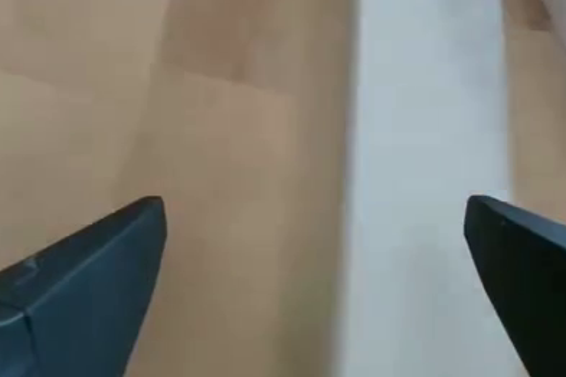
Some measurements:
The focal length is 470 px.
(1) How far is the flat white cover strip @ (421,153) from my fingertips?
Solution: Something like 5.3 centimetres.
